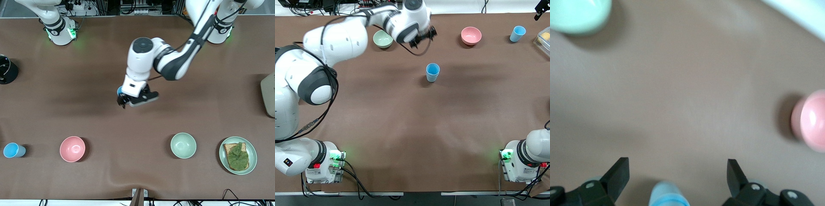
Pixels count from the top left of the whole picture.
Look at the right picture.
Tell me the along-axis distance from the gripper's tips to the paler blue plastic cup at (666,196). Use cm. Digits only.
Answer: 10.0
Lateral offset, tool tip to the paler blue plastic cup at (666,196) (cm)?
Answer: left: 2.6
